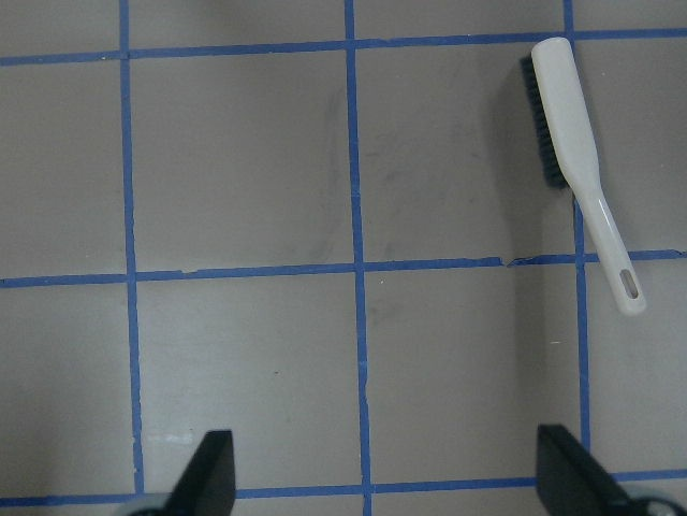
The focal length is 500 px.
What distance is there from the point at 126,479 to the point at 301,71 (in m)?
0.47

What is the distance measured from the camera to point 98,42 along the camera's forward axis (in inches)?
20.71

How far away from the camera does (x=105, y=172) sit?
52.9 centimetres

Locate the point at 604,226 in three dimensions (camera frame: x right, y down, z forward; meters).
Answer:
(0.243, -0.031, 0.466)

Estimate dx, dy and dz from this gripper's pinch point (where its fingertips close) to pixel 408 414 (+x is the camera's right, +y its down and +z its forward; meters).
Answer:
(0.056, 0.108, 0.374)

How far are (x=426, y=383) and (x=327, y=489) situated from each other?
6.15 inches

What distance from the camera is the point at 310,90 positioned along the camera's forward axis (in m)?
0.53

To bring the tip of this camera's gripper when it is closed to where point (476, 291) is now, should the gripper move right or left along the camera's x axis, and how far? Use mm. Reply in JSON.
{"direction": "right", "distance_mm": 128}

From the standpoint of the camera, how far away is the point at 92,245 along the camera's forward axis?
530mm

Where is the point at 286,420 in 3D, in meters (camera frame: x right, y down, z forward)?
(-0.063, 0.172, 0.534)

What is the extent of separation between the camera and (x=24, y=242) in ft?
1.74

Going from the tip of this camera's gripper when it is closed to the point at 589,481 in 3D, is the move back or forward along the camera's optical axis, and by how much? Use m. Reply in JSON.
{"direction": "back", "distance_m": 0.046}

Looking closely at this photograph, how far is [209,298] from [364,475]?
25.2 cm

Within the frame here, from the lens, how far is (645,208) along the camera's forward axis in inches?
20.91

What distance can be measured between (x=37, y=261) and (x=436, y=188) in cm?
43.2

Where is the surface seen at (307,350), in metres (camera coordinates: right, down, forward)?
(-0.040, 0.097, 0.533)

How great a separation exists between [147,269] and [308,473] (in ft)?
0.91

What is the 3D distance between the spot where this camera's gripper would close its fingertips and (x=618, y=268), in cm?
38.0

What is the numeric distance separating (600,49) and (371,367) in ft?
1.36

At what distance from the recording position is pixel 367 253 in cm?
53.1

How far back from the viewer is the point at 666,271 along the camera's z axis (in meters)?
0.53

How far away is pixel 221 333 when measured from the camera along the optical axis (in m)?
0.53
